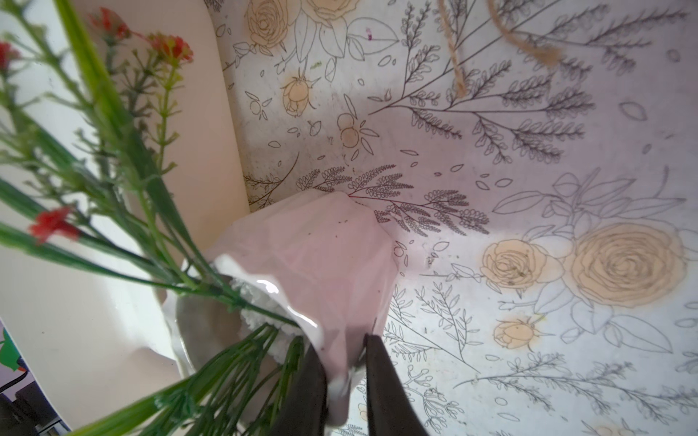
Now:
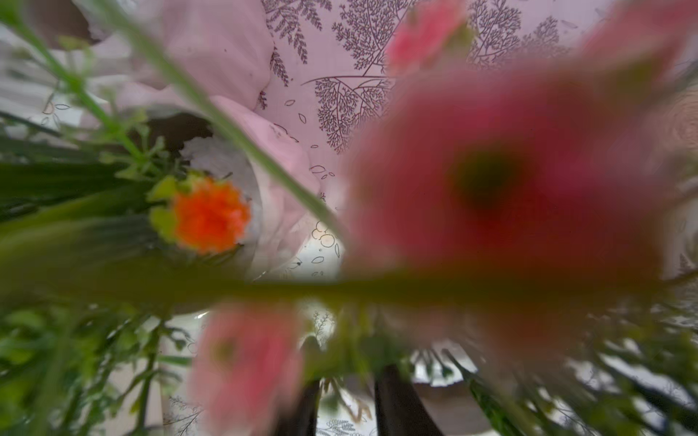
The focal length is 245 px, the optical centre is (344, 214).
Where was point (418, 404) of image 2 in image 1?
on the gripper
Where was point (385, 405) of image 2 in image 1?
on the gripper
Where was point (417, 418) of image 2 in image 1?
on the gripper
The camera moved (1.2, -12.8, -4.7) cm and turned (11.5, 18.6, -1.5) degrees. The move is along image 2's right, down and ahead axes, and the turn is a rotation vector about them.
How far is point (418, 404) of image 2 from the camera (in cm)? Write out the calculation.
Same point in image 1: it moves with the camera, so can't triangulate
Depth ≈ 6.3 cm
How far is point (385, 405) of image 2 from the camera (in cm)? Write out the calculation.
Same point in image 1: it moves with the camera, so can't triangulate
Depth ≈ 6.9 cm
